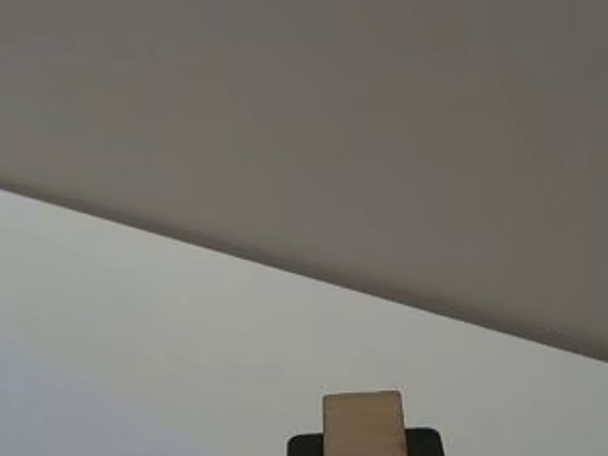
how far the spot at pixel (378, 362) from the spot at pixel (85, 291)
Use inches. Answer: About 6.2 in apart.
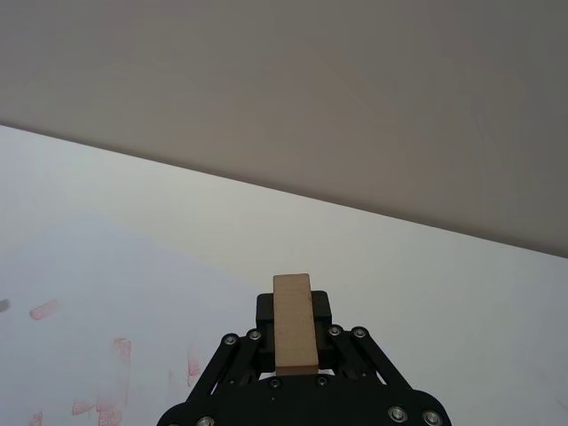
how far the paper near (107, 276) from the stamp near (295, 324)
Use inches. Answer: About 8.4 in apart.
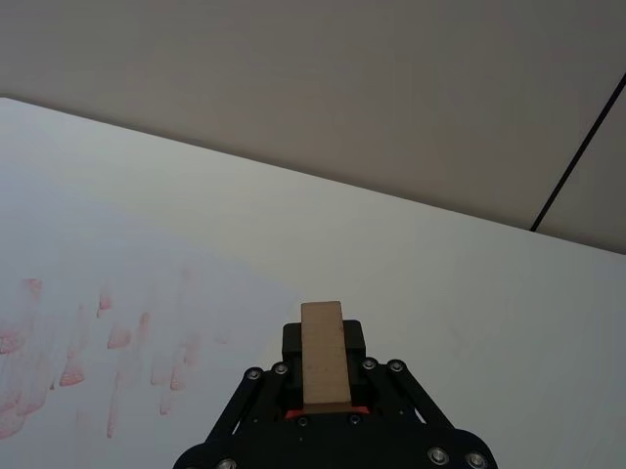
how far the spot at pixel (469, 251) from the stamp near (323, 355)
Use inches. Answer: About 9.7 in apart.
